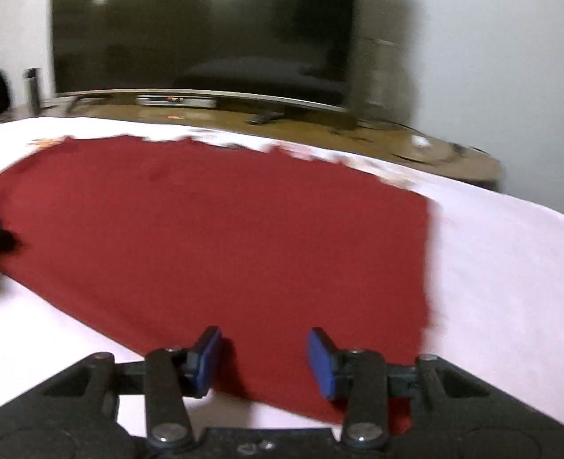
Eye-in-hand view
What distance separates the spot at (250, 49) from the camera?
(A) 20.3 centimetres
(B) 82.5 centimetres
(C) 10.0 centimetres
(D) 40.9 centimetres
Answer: (B) 82.5 centimetres
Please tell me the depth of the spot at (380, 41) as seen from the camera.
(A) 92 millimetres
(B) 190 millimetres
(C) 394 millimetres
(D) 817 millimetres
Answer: (D) 817 millimetres
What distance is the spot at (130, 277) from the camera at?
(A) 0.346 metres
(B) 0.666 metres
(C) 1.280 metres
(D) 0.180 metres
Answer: (D) 0.180 metres
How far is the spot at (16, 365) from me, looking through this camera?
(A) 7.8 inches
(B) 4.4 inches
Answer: (B) 4.4 inches
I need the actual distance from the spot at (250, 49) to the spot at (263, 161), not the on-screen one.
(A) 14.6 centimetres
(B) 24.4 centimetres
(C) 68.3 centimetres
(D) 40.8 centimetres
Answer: (C) 68.3 centimetres
